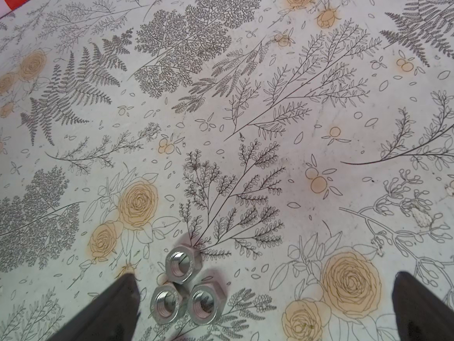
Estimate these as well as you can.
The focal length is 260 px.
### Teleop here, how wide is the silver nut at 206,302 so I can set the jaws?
27 mm

